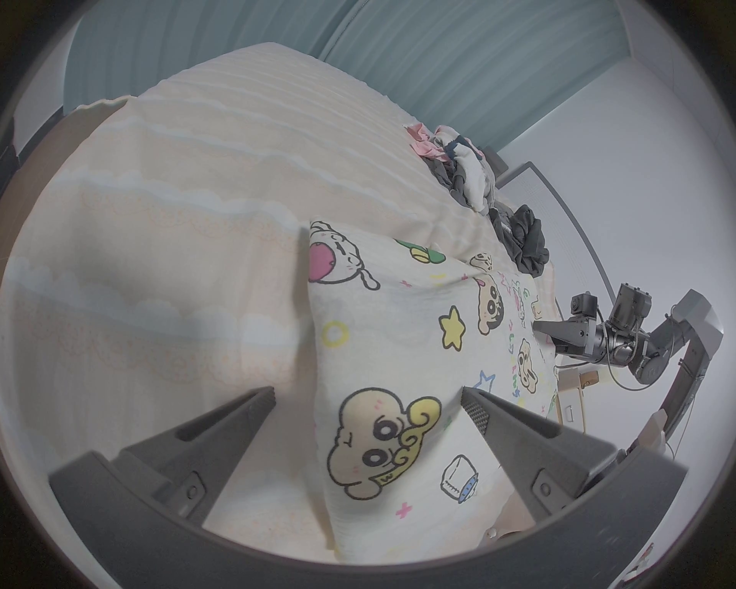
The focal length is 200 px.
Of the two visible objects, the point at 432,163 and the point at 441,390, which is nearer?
the point at 441,390

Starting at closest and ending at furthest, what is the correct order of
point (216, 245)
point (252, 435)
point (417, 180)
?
1. point (252, 435)
2. point (216, 245)
3. point (417, 180)

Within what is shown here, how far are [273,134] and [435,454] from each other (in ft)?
0.926

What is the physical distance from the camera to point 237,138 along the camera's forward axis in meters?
0.130

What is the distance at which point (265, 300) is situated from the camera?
96 millimetres

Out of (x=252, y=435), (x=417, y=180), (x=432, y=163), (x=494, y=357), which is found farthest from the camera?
(x=432, y=163)

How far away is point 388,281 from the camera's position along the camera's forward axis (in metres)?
0.100

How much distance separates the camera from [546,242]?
117.7 centimetres

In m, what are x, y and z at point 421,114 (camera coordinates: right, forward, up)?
(0.383, 1.093, 1.287)

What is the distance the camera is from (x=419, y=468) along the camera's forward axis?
2.63 inches

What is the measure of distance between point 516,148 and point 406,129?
5.628 ft

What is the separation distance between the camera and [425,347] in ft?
0.273

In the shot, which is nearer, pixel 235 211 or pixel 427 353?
pixel 427 353

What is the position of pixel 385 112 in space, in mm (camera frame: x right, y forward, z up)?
(55, 503, 592)

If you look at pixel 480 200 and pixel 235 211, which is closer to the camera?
pixel 235 211

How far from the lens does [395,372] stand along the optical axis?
0.249ft

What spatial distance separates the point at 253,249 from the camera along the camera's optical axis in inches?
4.11

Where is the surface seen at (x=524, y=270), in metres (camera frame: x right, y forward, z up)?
(0.538, 0.571, 0.083)

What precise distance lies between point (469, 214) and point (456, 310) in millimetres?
422

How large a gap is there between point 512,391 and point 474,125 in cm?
199.2

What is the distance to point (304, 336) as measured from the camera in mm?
100

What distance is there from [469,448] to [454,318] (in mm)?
73

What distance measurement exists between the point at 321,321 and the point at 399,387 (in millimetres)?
41
